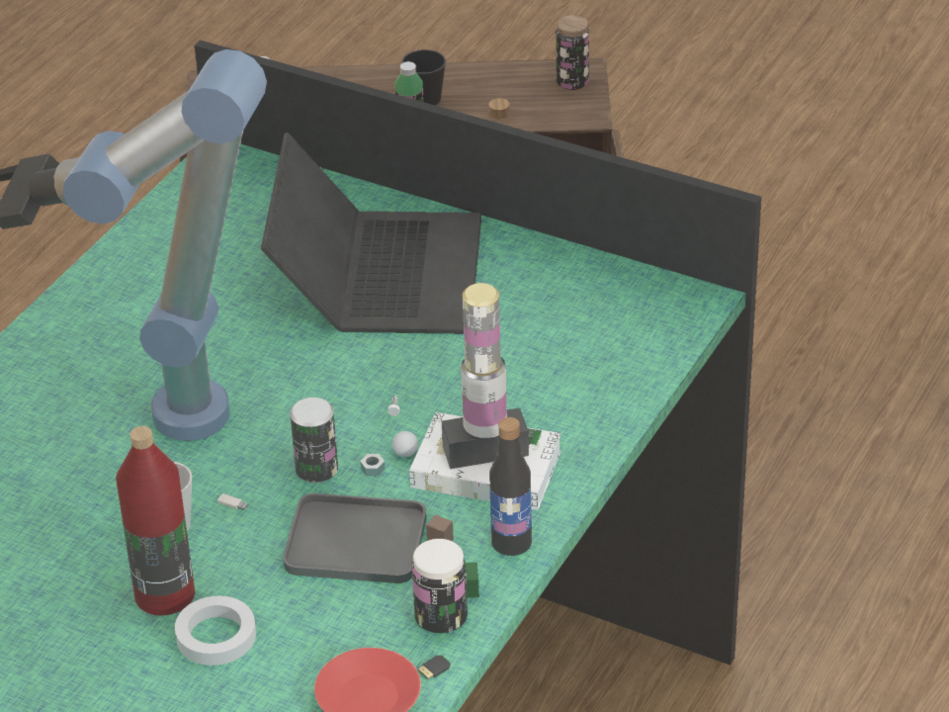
Operator: From the camera, how far is the block near (440, 528)? Answer in a sentence.
Robot: Along the camera's viewing axis, the block near (440, 528) is 3.65 metres out.
Operator: From the camera, how far is the plug near (231, 501)? Answer in a sentence.
Robot: Along the camera's viewing axis, the plug near (231, 501) is 3.75 metres out.
Operator: From the camera, how far is the ball near (404, 444)? Answer in a sentence.
Robot: Along the camera's viewing axis, the ball near (404, 444) is 3.81 metres out.
Operator: From the camera, how far is the point at (765, 245)? Answer in a sentence.
Robot: Along the camera's viewing axis, the point at (765, 245) is 5.69 metres out.
Operator: From the camera, how far is the point at (170, 576)? Answer in a sentence.
Robot: Along the camera's viewing axis, the point at (170, 576) is 3.54 metres out.
Operator: From the camera, how far is the point at (471, 244)? Answer in a sentence.
Robot: Along the camera's viewing axis, the point at (471, 244) is 4.23 metres out.
